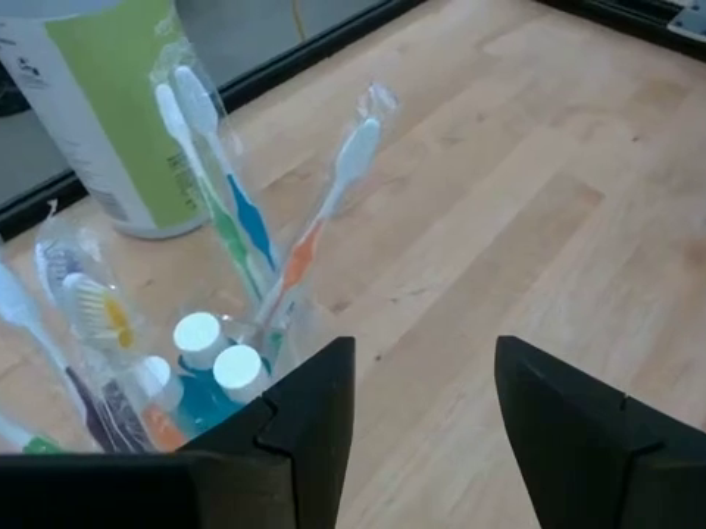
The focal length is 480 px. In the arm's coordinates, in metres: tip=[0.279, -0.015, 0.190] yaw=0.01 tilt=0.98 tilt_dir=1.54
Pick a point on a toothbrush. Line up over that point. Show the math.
Toothbrush: at (200, 112)
Spot straight below the gripper: (378, 509)
Gap right in the image ≈ -0.095 m
Gap up in the image ≈ 0.146 m
Image right, in the arm's axes = (cos(yaw), sin(yaw)) = (cos(0.01), sin(0.01)) = (1.000, 0.010)
Image up, in the arm's axes = (-sin(yaw), cos(yaw)) = (-0.010, 1.000)
Move = gap right × image right + gap up × image up = -0.095 × (1.000, 0.010) + 0.146 × (-0.010, 1.000) = (-0.096, 0.145) m
Target = tip + move = (0.279, -0.015) + (-0.096, 0.145) = (0.183, 0.130) m
Length of the move = √((-0.096)² + 0.145²) = 0.174 m
Lined up before moving (within 0.02 m)? 0.174 ≥ 0.02, so no
